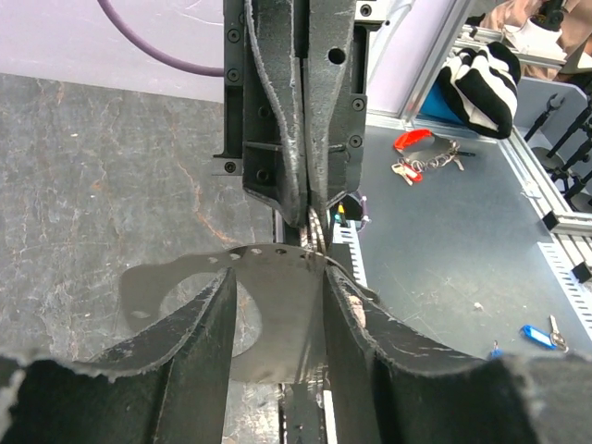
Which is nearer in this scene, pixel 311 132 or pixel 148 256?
pixel 311 132

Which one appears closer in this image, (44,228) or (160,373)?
(160,373)

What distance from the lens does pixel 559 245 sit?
72.0 cm

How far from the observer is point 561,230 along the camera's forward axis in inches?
29.15

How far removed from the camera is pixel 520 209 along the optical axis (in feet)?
2.499

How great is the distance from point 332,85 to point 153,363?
0.131m

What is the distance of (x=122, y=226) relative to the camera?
546 millimetres

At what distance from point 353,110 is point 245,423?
35.7cm

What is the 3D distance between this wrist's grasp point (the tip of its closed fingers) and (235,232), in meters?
0.440

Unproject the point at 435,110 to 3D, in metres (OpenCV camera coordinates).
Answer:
(0.301, -0.242, 0.876)

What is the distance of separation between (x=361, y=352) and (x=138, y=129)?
695mm

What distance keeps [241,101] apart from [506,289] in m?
0.573

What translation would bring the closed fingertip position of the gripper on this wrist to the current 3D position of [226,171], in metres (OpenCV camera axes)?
(-0.030, -0.046, 0.060)

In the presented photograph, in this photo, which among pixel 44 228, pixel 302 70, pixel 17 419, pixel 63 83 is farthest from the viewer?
pixel 63 83

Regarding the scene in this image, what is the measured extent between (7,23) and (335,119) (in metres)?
0.772

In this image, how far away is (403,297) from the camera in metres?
0.571

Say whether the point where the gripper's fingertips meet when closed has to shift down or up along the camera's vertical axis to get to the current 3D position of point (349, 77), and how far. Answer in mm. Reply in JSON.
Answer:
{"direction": "up", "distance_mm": 88}

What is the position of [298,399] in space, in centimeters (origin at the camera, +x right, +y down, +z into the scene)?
(0.2, 20.0, 44.9)

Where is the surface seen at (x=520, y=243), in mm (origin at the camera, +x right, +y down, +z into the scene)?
(386, 38, 699)

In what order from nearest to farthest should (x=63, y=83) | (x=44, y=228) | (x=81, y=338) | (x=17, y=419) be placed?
(x=17, y=419)
(x=81, y=338)
(x=44, y=228)
(x=63, y=83)

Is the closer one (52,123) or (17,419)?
(17,419)

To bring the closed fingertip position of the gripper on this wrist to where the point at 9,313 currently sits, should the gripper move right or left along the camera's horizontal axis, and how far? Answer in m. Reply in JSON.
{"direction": "left", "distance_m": 0.317}

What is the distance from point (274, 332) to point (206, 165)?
0.550 m

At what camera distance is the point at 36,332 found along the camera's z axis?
43.1cm

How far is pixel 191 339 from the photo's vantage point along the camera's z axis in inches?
3.19

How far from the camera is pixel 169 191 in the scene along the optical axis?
60.4cm

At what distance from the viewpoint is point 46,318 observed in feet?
1.454
